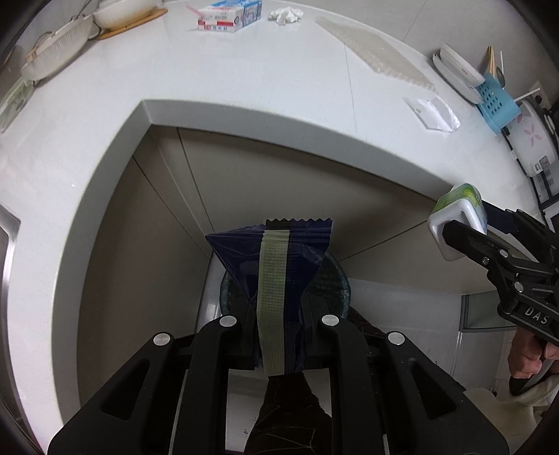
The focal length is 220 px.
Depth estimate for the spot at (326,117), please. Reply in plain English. Approximately 16.7 cm.
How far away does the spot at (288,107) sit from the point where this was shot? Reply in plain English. It's 16.4 cm away.
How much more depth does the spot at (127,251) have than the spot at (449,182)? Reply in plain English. 5.3 cm farther.
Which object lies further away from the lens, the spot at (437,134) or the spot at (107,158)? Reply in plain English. It would be the spot at (437,134).
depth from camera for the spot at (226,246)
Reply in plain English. Roughly 7.7 cm.
